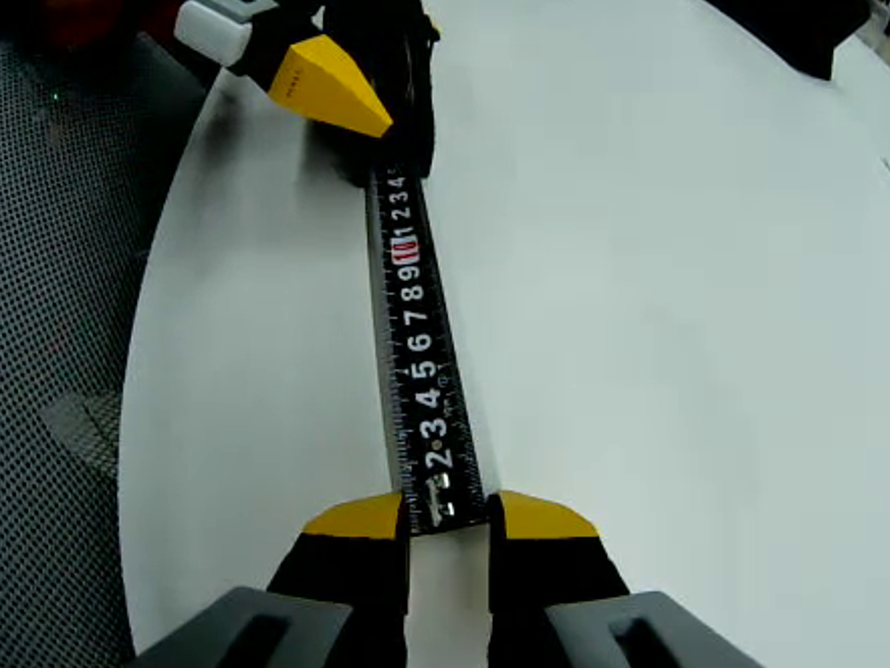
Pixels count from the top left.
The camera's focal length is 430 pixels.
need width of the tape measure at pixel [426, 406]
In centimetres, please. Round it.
Close to 2 centimetres.
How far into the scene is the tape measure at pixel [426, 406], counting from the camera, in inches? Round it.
Close to 5 inches.
